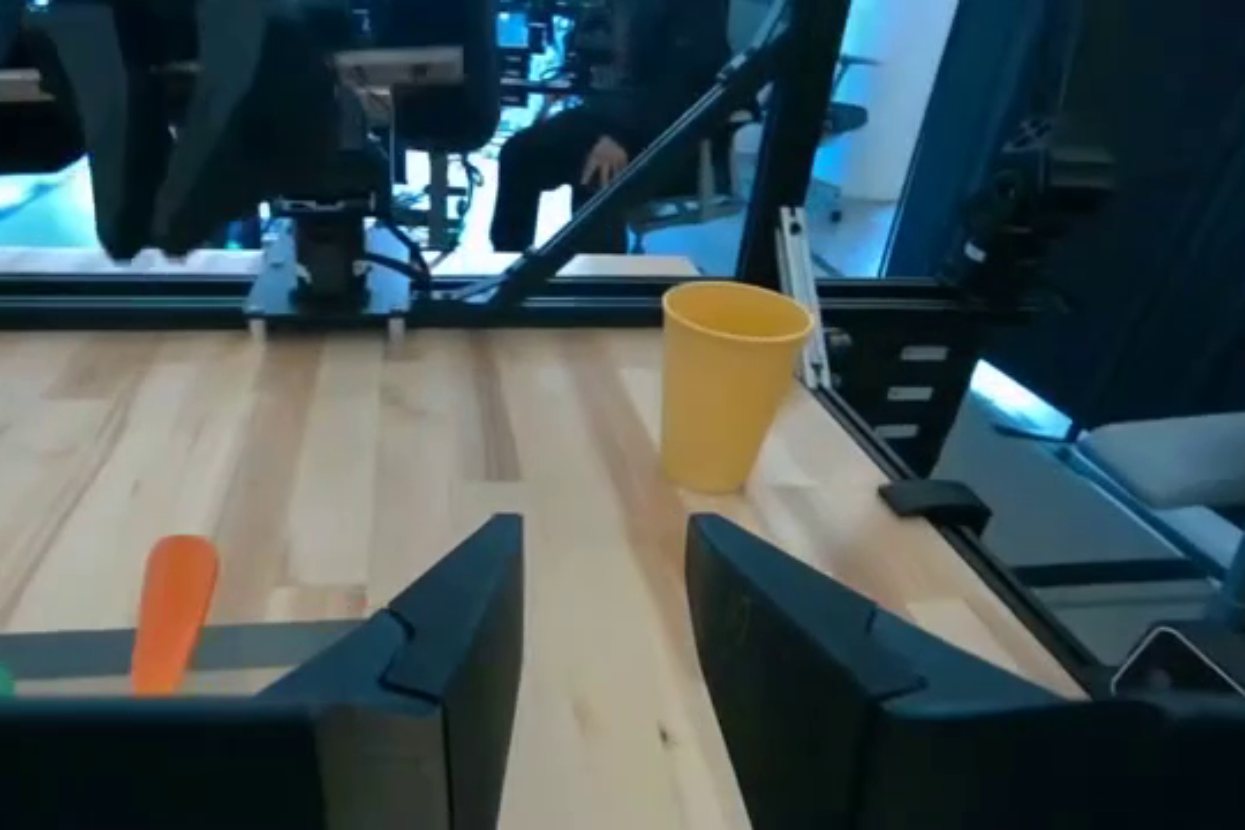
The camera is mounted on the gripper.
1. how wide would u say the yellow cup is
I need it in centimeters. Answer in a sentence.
Width-wise, the yellow cup comes in at 7 centimetres.
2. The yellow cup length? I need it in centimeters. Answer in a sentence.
Lengthwise, the yellow cup comes in at around 12 centimetres.
